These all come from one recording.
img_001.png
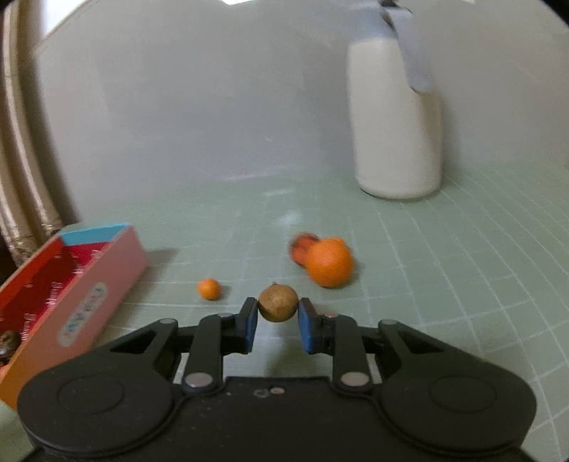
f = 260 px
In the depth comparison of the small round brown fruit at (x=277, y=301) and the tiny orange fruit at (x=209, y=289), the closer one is the small round brown fruit.
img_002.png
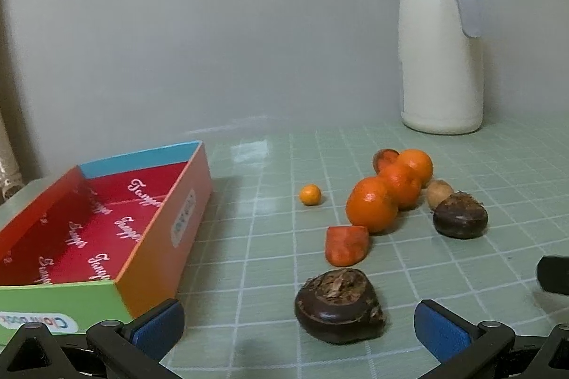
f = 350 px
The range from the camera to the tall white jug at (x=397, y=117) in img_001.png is 10.4 inches.
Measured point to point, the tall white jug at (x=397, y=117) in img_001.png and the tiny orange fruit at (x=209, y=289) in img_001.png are 10.9 inches apart.
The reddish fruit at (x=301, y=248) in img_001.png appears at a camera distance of 9.0 inches.
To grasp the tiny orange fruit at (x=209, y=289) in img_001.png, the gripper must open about 0.9 inches.
